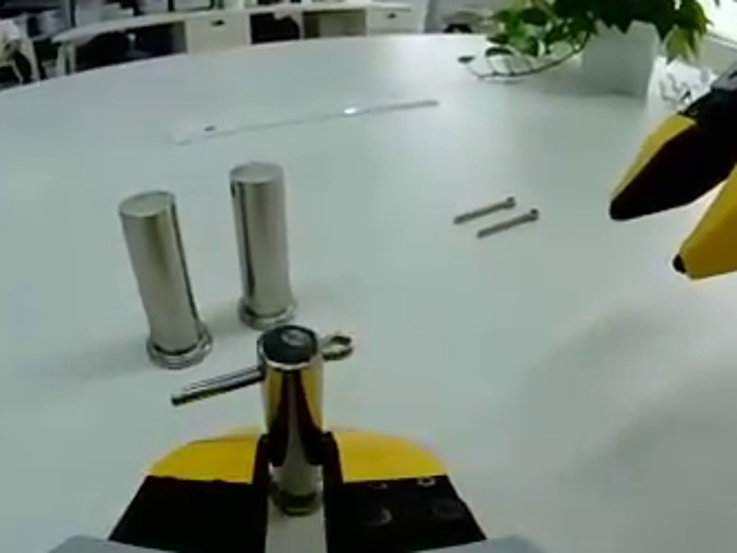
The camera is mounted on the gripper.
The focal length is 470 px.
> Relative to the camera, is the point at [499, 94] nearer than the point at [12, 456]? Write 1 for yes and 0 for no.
0
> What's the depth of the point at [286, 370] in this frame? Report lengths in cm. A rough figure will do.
Roughly 9 cm.
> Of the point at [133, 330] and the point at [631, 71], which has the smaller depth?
The point at [133, 330].
